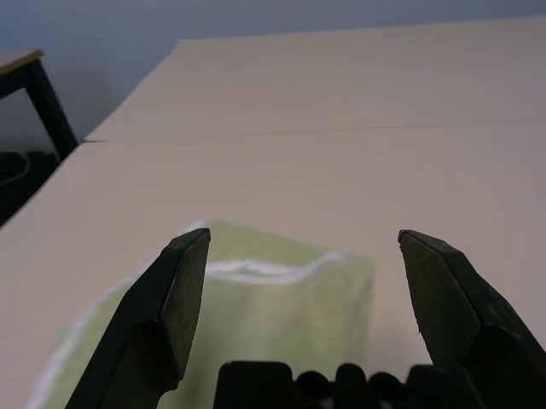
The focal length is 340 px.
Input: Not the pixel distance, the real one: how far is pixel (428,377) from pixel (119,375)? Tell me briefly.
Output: My estimate is 0.060 m.
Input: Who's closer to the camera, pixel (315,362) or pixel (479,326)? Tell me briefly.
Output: pixel (479,326)
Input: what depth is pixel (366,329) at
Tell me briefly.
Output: The depth is 0.211 m.
